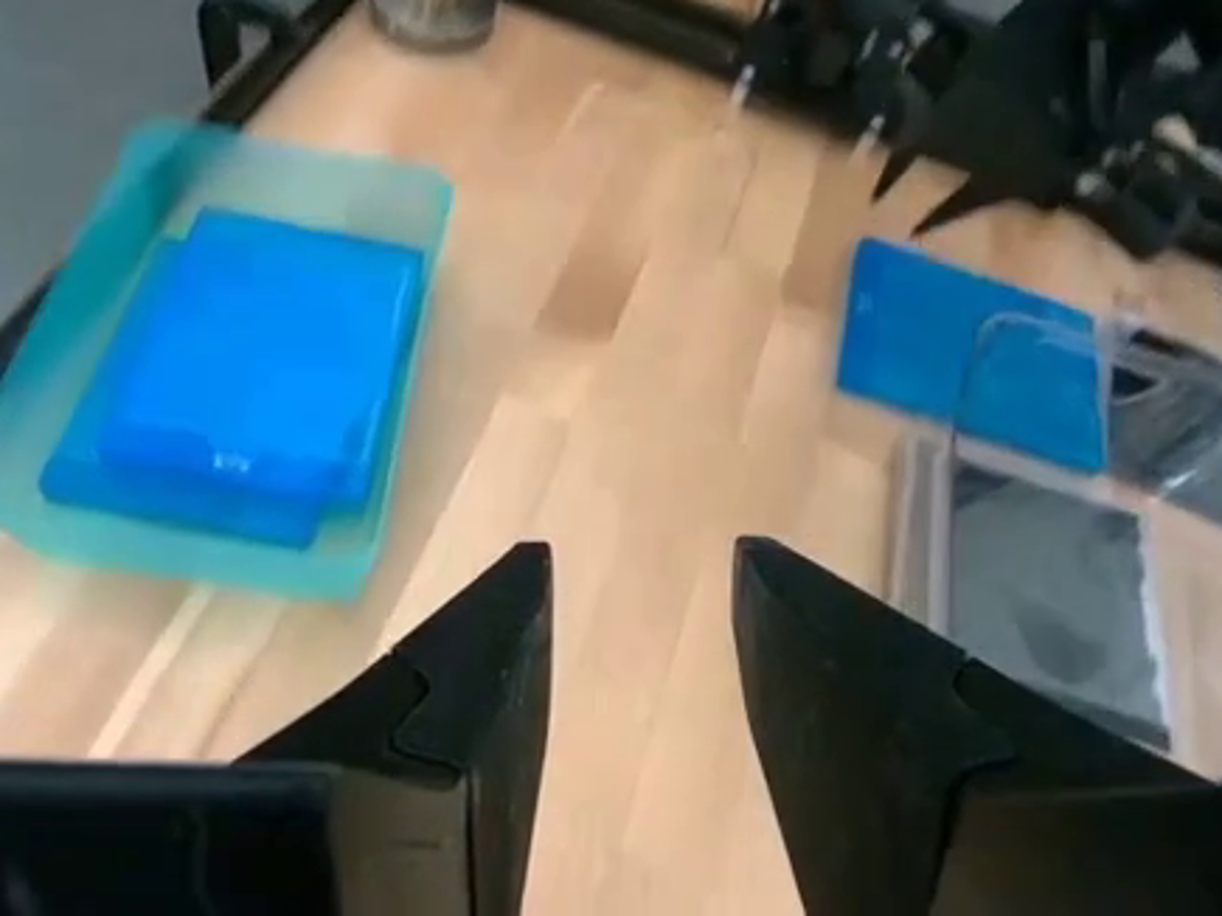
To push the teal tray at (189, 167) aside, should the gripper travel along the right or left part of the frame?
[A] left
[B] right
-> A
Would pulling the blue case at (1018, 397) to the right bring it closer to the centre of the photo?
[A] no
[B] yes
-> A
